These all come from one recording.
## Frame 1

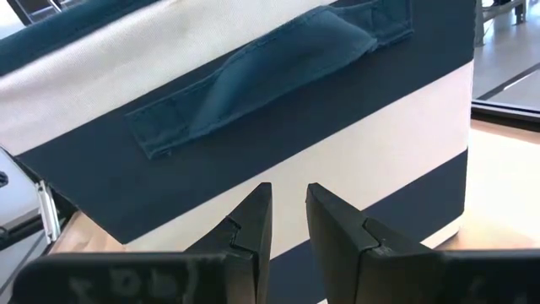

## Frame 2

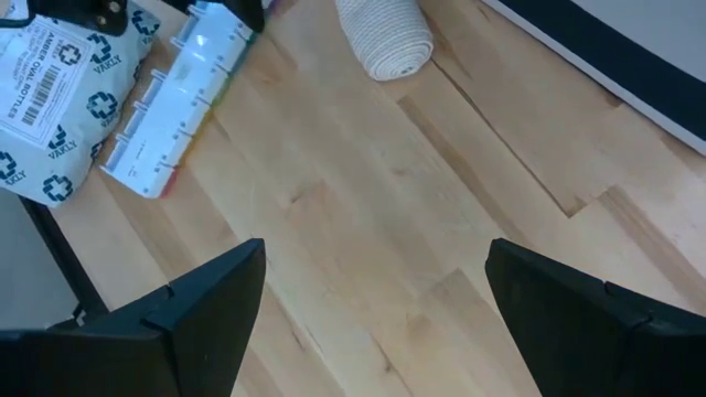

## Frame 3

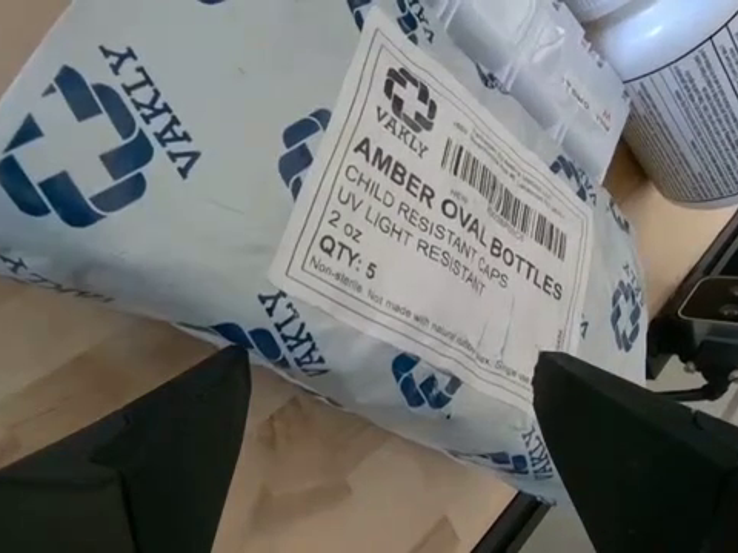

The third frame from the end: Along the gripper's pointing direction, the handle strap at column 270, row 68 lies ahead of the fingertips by 1.7 cm.
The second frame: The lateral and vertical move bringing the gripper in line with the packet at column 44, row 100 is 27.2 cm to the left and 2.9 cm up.
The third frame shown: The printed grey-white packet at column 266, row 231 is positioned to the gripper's left.
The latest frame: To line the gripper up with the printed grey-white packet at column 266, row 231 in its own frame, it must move 3.1 cm up.
